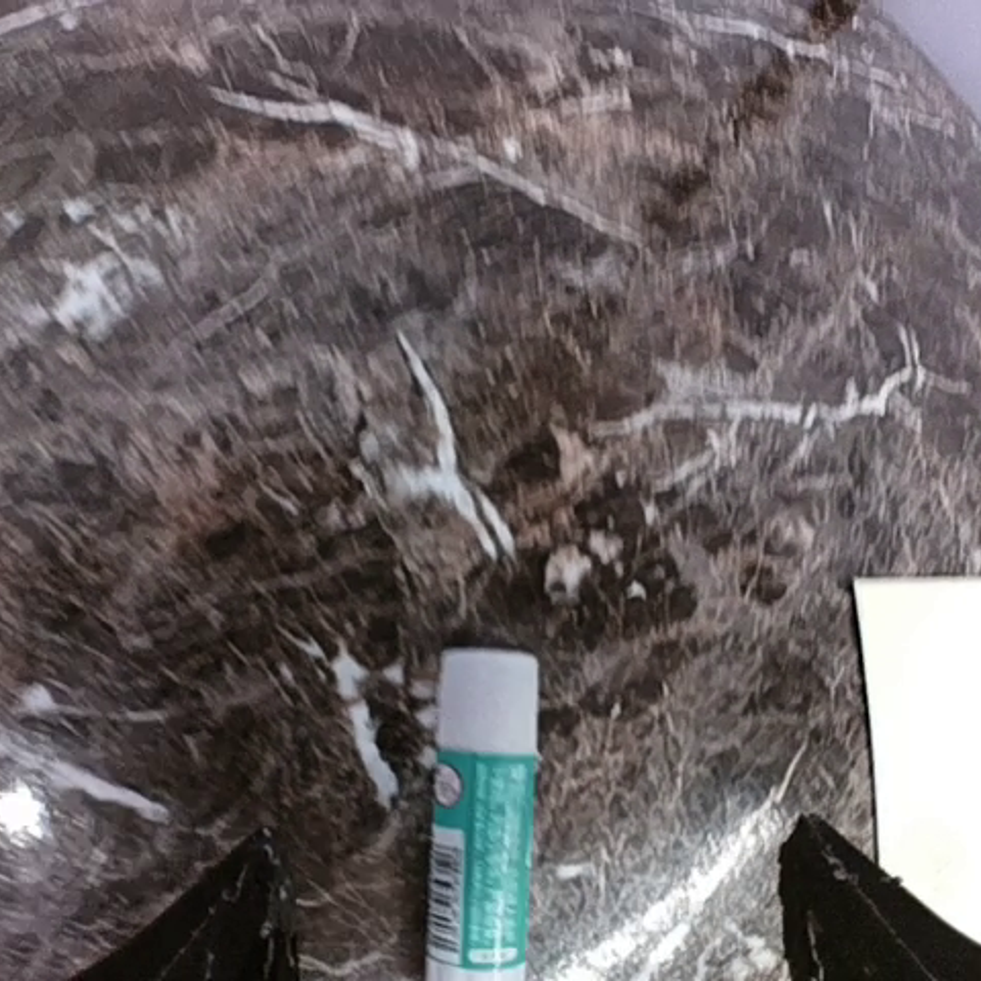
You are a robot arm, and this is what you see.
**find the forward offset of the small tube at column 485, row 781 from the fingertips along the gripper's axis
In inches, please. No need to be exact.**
2 inches

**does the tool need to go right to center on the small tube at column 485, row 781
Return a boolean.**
false

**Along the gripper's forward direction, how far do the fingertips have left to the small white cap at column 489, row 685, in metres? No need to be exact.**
0.06 metres

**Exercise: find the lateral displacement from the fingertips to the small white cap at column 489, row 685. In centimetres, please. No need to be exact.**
left by 1 centimetre

